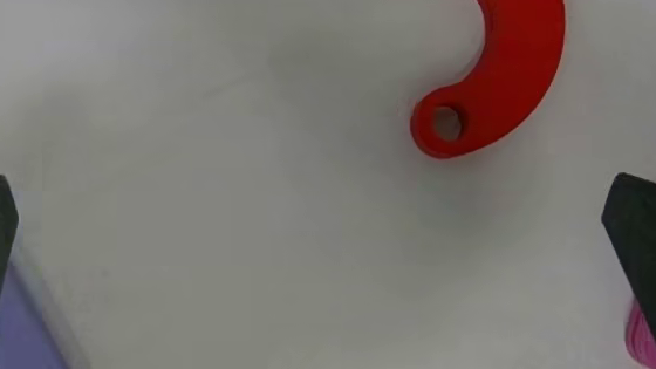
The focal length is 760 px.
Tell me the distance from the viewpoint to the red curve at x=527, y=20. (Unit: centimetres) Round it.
20 centimetres

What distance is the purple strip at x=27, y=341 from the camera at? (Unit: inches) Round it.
7 inches

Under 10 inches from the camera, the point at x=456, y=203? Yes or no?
yes

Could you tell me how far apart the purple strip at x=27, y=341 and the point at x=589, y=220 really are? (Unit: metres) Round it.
0.15 metres

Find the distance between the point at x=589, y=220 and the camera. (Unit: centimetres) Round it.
21 centimetres

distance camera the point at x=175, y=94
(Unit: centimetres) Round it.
20 centimetres

